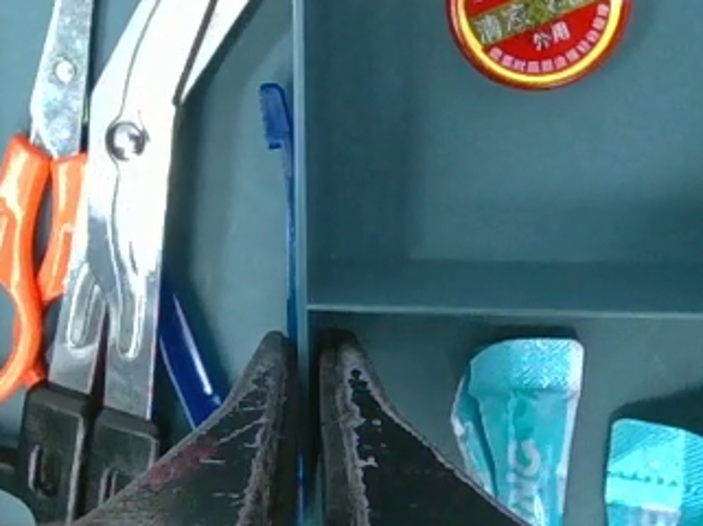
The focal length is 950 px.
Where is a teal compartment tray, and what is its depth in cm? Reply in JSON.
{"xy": [671, 209], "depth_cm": 15.2}
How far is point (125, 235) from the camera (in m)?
0.144
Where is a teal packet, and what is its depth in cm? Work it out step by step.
Location: (522, 380)
Endpoints: (452, 424), (567, 439)
Apparent size = √((567 − 452)² + (439 − 424)²) = 116 px
True size ≈ 1.9 cm
Distance from the camera = focal length × true size ÷ apparent size = 950 × 1.9 ÷ 116 = 15.6 cm
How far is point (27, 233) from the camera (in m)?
0.149
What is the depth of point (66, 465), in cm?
14.9
